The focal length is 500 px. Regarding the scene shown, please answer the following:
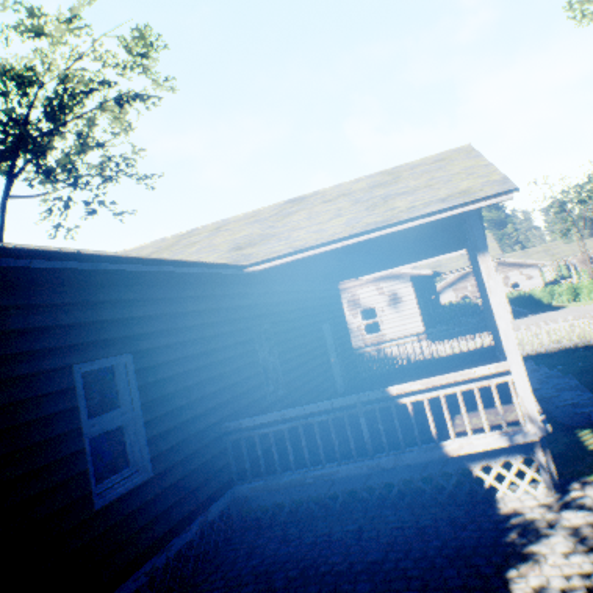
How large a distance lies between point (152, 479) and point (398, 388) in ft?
12.0

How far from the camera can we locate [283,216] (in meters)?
11.3

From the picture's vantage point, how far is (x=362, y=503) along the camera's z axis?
27.6 ft

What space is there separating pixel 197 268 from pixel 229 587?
4022mm

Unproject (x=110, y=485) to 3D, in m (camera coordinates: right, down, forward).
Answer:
(-3.15, 3.18, 9.66)

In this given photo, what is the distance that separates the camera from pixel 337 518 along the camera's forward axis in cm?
808

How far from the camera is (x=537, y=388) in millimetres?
9928

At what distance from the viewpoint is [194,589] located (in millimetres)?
7265

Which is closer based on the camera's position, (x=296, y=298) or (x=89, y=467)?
(x=89, y=467)

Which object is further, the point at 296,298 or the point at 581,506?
the point at 296,298

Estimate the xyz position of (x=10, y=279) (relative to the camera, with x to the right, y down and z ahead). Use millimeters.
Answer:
(-2772, -217, 5268)

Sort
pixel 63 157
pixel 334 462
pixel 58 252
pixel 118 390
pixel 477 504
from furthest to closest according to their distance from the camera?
pixel 63 157, pixel 118 390, pixel 334 462, pixel 477 504, pixel 58 252

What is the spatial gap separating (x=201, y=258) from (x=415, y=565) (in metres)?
6.22

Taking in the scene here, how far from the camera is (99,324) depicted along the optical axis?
6792mm

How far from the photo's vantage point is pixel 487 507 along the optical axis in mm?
7311

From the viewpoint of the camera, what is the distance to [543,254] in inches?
2271

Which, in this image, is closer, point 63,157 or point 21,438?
point 21,438

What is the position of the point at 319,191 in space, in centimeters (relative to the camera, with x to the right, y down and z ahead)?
(67, -288, 1327)

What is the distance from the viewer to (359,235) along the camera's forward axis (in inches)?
295

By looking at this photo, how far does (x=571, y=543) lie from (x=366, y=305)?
20849 mm

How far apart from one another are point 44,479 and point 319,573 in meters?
3.34

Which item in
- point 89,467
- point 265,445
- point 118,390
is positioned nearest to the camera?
point 89,467

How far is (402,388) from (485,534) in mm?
2192
